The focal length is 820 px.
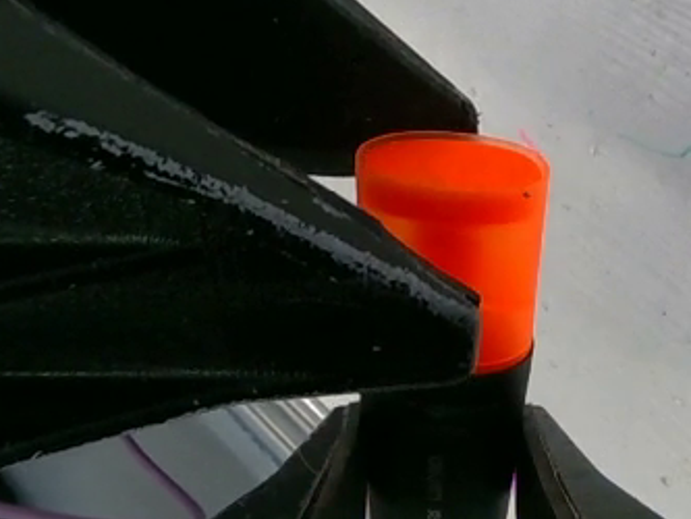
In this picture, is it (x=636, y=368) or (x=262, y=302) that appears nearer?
(x=262, y=302)

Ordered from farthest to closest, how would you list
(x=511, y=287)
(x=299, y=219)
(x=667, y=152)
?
1. (x=667, y=152)
2. (x=511, y=287)
3. (x=299, y=219)

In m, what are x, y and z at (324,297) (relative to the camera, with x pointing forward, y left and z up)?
(0.085, 0.002, -0.004)

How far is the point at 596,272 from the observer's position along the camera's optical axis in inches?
10.70

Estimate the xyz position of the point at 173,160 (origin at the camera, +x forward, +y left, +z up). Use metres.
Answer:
(0.073, 0.015, 0.009)

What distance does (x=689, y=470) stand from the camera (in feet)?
0.901

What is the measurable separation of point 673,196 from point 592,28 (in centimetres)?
5.7

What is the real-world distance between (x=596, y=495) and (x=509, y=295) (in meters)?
0.029

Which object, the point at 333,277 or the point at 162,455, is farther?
the point at 162,455

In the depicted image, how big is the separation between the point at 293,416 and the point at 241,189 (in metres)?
0.376

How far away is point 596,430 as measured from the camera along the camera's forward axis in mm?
299

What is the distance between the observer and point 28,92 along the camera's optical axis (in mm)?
67

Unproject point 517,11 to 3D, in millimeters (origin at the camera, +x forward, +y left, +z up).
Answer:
(255, -55, 80)

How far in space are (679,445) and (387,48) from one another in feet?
0.721

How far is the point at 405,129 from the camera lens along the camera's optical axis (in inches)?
4.61

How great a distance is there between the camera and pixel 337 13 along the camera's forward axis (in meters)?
0.105

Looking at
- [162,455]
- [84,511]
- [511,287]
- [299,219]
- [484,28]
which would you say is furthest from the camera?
[84,511]

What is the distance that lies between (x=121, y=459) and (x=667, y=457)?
46.3 cm

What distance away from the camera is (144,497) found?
641 millimetres

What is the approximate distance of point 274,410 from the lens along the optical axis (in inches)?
17.93

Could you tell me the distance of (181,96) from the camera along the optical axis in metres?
0.115

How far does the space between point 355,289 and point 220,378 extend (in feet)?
0.066

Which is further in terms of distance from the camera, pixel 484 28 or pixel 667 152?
pixel 484 28
